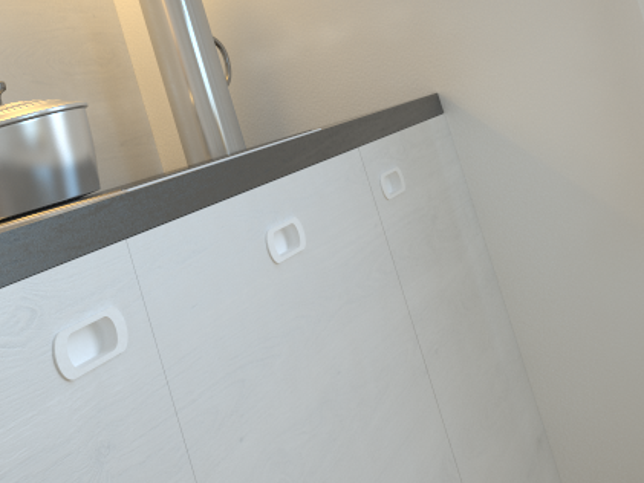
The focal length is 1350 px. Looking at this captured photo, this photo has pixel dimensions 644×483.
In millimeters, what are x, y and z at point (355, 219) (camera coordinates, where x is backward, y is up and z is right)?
(-1915, 32, 46)

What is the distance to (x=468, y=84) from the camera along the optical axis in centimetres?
255

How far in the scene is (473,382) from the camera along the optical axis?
2.26 m

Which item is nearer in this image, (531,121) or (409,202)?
(409,202)

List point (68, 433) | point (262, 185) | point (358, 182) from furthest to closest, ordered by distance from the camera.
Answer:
point (358, 182)
point (262, 185)
point (68, 433)

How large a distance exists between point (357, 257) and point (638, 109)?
2.72 feet

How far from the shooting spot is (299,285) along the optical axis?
5.40ft

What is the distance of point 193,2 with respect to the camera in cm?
248

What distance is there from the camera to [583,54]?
249 cm

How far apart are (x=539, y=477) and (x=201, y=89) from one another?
2.94 ft

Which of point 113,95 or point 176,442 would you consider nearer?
point 176,442

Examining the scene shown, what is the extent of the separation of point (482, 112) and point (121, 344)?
1473mm

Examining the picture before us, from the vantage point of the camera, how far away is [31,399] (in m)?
1.05

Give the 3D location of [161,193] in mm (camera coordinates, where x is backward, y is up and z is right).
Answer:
(-1354, 47, -160)

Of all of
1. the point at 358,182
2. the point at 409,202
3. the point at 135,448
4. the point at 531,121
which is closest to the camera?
the point at 135,448

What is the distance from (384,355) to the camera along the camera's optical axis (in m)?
1.88

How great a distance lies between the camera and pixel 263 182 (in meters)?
1.62

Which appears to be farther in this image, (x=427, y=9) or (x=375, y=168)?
(x=427, y=9)

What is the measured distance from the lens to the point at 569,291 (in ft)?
8.43

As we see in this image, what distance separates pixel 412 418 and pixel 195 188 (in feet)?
2.03

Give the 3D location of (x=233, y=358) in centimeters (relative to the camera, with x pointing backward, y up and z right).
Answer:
(-142, -12, -9)

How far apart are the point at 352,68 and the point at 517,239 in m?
0.44

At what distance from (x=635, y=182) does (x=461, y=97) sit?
341 mm
